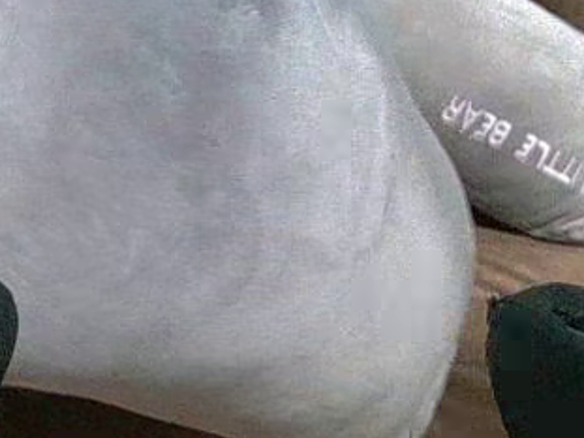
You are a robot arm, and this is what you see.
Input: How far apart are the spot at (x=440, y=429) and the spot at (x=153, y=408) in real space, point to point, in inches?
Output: 12.7 in
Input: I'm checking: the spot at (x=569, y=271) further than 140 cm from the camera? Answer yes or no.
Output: no
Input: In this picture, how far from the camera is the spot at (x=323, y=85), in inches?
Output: 13.2 in
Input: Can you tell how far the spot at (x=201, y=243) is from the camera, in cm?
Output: 30.7 cm
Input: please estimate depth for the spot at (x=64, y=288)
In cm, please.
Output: 27.6 cm
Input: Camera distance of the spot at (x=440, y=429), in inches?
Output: 23.5 in
